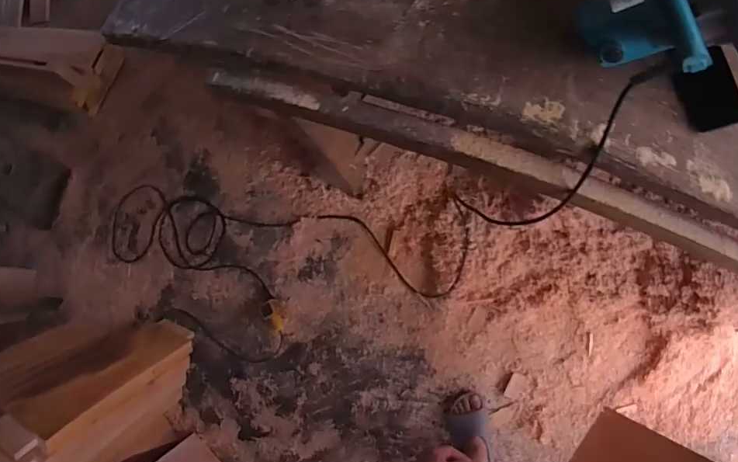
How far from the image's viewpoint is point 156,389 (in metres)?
1.188

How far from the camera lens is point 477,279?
124.6cm

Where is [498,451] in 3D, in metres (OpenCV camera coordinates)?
(0.349, 0.626, 1.218)

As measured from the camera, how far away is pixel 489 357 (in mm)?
1252

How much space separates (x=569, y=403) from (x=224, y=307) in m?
1.072

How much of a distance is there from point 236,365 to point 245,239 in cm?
38.3

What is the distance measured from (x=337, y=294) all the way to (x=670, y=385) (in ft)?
3.363

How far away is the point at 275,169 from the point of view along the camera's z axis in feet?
4.863

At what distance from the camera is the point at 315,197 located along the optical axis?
143.9 cm

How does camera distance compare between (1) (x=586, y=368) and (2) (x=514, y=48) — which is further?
(1) (x=586, y=368)

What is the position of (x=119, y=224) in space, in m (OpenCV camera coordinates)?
(-0.935, -0.049, 1.598)

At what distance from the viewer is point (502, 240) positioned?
1195 millimetres

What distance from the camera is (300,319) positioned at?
1400 mm

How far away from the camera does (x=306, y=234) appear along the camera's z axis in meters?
1.432

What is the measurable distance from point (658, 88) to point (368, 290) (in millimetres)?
1004

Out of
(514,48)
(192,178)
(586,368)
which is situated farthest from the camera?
(192,178)

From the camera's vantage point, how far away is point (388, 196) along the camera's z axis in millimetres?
1347

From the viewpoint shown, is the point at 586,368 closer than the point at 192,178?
Yes

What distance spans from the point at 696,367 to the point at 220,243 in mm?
1505

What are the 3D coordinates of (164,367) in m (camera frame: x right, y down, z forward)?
(-0.570, 0.338, 1.169)

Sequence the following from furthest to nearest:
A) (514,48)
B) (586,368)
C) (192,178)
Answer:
(192,178) > (586,368) > (514,48)

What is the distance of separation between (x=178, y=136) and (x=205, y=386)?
0.849 metres
